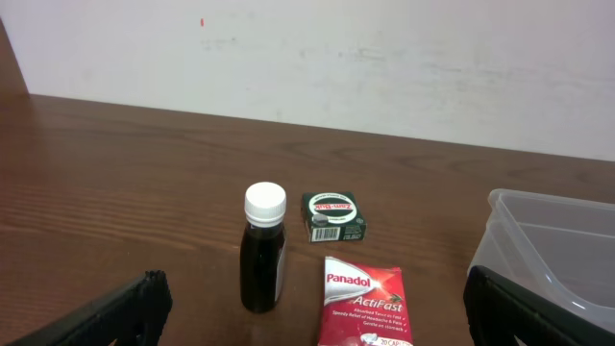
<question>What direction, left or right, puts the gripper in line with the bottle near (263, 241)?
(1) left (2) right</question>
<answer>1</answer>
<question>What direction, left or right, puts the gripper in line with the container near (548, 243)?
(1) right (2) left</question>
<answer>1</answer>
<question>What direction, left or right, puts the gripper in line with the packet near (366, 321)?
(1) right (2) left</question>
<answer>1</answer>
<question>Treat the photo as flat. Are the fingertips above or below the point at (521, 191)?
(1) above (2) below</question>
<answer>2</answer>
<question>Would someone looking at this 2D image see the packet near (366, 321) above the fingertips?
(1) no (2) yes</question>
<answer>1</answer>
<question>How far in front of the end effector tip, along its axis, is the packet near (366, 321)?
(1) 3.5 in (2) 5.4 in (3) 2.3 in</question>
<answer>1</answer>
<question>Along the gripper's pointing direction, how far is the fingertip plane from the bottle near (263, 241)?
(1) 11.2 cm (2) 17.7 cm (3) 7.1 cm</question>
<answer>1</answer>
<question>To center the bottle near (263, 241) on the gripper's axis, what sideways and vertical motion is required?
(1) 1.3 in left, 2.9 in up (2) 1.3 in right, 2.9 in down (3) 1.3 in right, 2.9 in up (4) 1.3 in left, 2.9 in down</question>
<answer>4</answer>
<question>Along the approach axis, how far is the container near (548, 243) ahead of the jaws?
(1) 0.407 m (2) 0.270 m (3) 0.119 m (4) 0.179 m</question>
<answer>4</answer>
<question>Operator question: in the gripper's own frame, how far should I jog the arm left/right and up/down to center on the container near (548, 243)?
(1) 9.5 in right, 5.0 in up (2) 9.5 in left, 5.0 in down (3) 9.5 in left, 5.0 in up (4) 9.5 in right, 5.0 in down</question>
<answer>4</answer>
